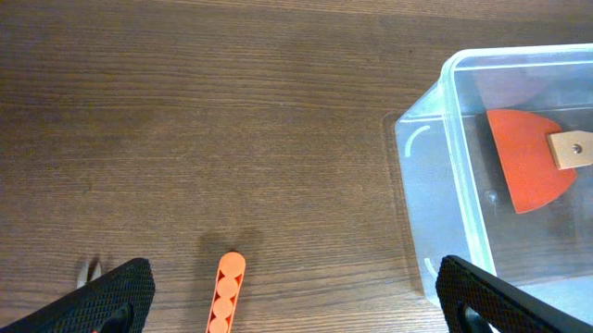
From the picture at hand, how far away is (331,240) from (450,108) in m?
0.138

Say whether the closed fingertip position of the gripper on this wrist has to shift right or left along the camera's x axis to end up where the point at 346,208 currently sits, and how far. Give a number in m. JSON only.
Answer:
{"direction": "right", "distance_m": 0.043}

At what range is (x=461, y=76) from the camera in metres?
0.203

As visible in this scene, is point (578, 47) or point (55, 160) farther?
point (55, 160)

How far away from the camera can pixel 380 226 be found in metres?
0.261

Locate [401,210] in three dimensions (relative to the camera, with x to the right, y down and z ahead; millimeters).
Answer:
(92, 38, 266)

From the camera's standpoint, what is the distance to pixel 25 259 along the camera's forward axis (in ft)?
0.740

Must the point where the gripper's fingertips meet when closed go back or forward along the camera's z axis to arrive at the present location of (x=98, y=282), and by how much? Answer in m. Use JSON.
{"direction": "back", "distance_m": 0.021}

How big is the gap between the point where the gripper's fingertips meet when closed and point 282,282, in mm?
159

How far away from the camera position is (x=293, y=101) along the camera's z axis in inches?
10.88

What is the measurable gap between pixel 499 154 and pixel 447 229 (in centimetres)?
12.5

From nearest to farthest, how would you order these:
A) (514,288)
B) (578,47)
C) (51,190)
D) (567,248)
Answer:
(514,288) → (578,47) → (51,190) → (567,248)

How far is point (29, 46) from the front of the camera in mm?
260

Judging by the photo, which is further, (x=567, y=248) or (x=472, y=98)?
(x=567, y=248)

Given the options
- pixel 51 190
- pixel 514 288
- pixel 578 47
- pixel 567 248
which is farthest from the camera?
pixel 567 248

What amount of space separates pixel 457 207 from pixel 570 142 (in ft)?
0.636

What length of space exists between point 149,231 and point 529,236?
13.15 inches

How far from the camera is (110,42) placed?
269mm

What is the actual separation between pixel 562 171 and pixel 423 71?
0.160m

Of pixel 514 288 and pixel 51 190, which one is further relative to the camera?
pixel 51 190

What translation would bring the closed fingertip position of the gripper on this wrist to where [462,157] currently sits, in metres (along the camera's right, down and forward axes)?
(0.097, -0.039, 0.078)

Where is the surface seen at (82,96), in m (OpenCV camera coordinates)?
(-0.185, -0.061, 0.256)

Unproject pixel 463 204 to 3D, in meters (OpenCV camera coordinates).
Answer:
(0.094, 0.021, 0.170)

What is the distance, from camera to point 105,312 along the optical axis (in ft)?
0.237

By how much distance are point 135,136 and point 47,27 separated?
0.430 feet

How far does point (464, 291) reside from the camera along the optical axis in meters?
0.081

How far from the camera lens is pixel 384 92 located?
28.9cm
